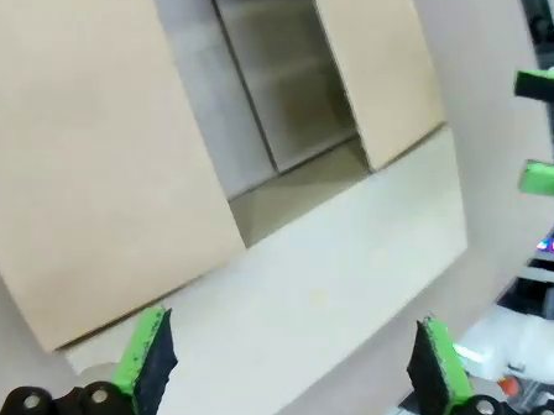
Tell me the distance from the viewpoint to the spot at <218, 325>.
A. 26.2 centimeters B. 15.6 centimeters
A
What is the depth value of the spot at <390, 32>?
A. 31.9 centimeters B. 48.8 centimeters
A
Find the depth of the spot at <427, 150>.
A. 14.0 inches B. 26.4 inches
A
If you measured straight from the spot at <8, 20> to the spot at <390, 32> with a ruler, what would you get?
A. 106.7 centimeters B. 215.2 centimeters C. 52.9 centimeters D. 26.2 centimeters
D
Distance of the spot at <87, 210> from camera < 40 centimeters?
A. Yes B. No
A
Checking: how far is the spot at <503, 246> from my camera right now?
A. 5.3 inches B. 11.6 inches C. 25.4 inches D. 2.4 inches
C
